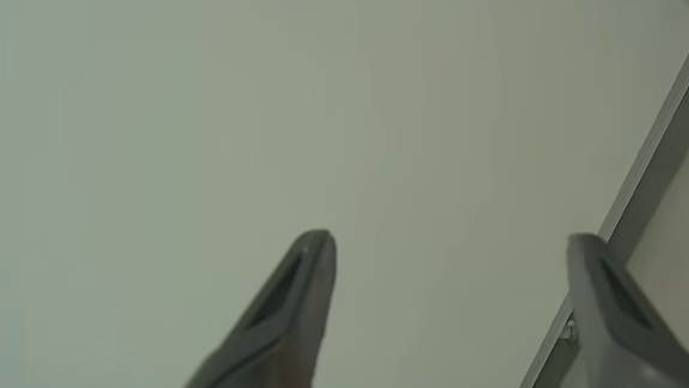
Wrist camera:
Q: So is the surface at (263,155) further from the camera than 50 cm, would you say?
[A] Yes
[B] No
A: [A] Yes
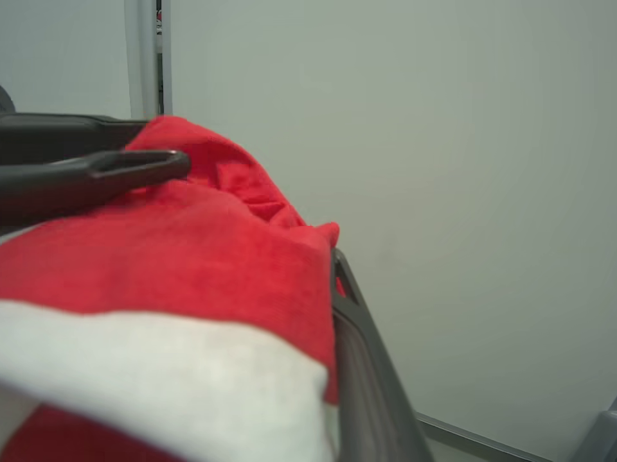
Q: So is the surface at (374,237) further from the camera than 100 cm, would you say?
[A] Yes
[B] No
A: [B] No
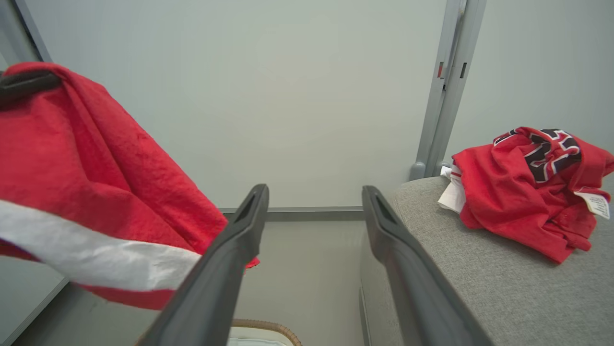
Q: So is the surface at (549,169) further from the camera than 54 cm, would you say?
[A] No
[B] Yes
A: [A] No
